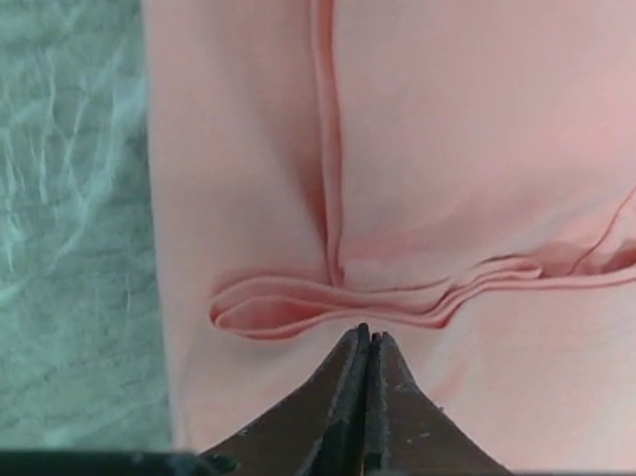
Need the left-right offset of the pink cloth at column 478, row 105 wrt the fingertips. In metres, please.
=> Right by 0.029 m.
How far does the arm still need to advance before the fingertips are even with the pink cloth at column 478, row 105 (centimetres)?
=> Approximately 7.8 cm.
